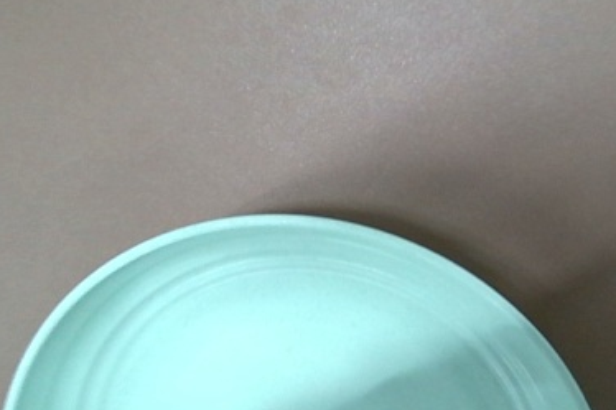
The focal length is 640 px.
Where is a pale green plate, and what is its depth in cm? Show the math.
Pixel: (239, 341)
Edges: (7, 405), (578, 392)
Size in pixels = √((578 - 7)² + (405 - 392)²) = 571 px
Real size ≈ 17.5 cm
Distance from the camera = focal length · real size / size in pixels = 640 · 17.5 / 571 = 19.6 cm
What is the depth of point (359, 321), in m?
0.201
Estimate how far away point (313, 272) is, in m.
0.194
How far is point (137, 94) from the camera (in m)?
0.201
